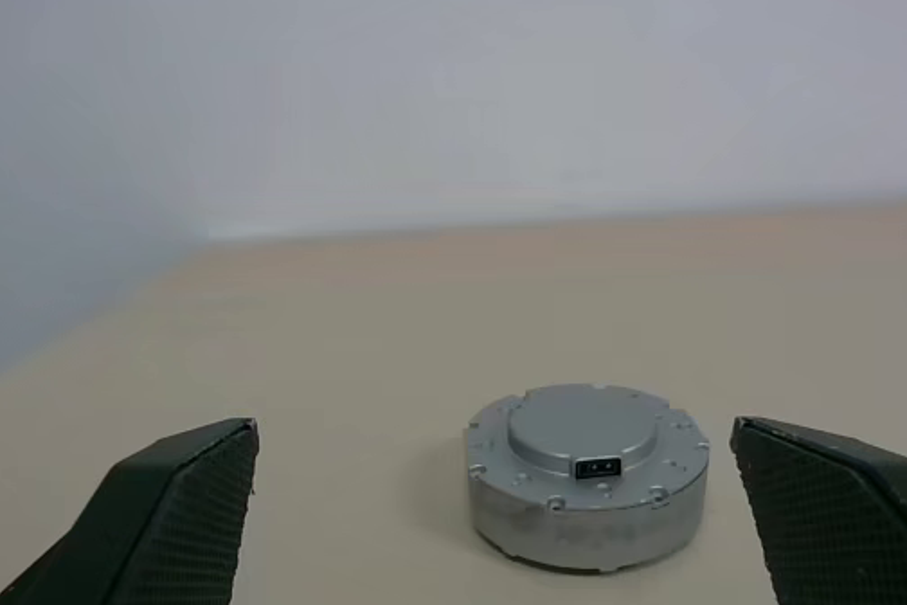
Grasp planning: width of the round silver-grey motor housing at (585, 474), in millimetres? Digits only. 77
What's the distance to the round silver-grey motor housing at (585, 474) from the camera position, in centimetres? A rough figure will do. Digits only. 23
